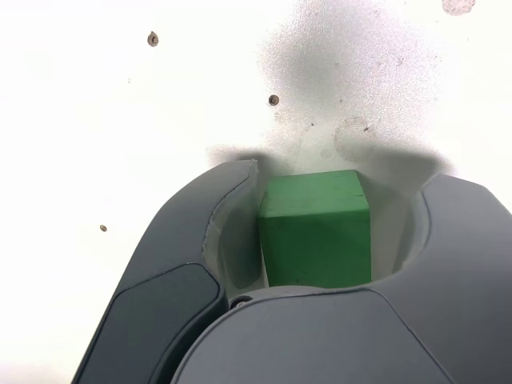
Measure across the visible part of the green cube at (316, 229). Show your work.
Actual size ≈ 3.9 cm
Edges: (260, 231), (369, 228)
Apparent size = sqrt((369 - 260)^2 + (231 - 228)^2) = 109 px
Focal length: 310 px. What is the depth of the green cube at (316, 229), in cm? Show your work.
Depth = focal length * actual size / apparent size = 310 * 3.9 / 109 = 11.1 cm
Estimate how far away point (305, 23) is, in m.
0.12
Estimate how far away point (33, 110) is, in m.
0.16
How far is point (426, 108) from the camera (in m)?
0.13
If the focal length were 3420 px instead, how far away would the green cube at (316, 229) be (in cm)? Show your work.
Depth = focal length * actual size / apparent size = 3420 * 3.9 / 109 = 122.4 cm
